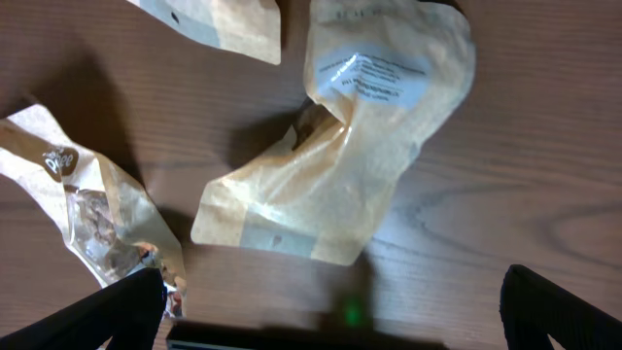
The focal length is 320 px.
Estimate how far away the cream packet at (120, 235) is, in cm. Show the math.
Physical size ≈ 19.2 cm
Opposite edges: (12, 115), (185, 307)
Apparent size = sqrt((185 - 12)^2 + (307 - 115)^2) = 258 px
Distance from the camera = focal length * physical size / apparent size = 320 * 19.2 / 258 = 23.8 cm
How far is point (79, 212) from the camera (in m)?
0.27
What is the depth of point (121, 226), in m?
0.27
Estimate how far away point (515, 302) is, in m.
0.09
